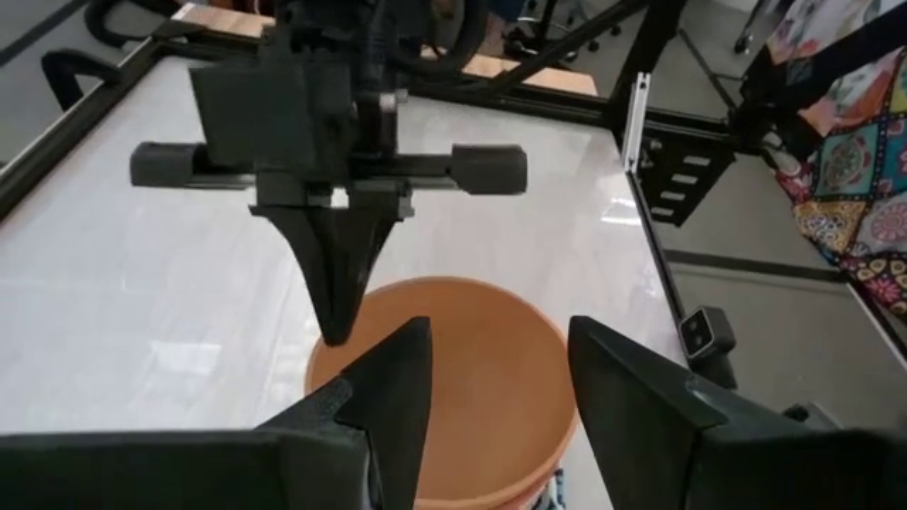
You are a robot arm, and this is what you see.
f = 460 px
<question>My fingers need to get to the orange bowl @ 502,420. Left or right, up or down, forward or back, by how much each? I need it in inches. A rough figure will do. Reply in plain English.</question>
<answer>To bring the fingertips to the orange bowl @ 502,420, the gripper must move 1 inch right, 6 inches down and 6 inches forward.</answer>
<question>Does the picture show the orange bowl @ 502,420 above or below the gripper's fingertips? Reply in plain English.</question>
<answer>In the picture, the orange bowl @ 502,420 is below the gripper's fingertips.</answer>
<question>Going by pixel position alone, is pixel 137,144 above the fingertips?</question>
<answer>Yes.</answer>
